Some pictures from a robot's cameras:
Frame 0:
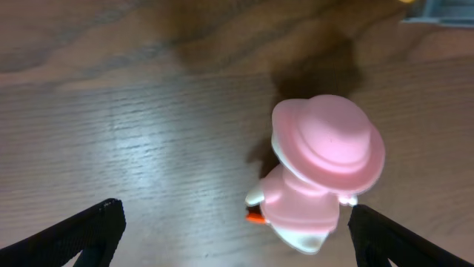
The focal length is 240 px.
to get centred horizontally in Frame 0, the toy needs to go left.
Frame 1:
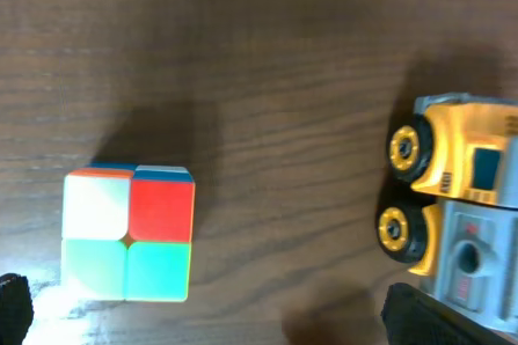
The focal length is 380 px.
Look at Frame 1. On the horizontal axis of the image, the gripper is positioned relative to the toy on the right.
